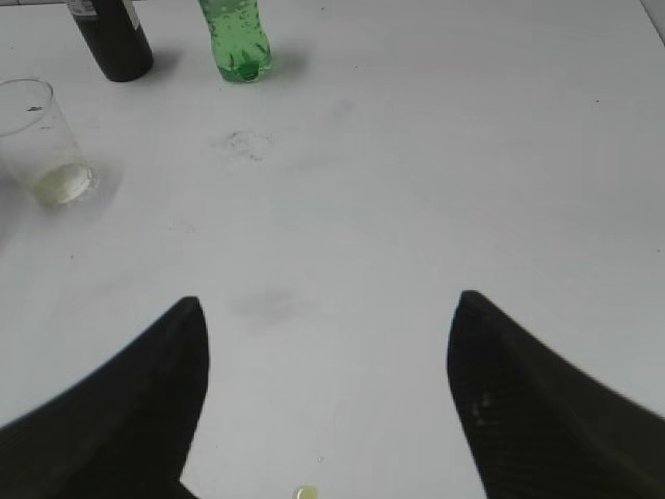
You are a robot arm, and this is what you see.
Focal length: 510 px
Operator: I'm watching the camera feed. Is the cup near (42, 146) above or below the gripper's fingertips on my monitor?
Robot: above
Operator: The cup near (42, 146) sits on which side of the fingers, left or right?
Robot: left
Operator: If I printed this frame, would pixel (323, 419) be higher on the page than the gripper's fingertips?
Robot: no
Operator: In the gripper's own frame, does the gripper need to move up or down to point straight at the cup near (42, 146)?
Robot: down
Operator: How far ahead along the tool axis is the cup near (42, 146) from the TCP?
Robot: 31.0 cm
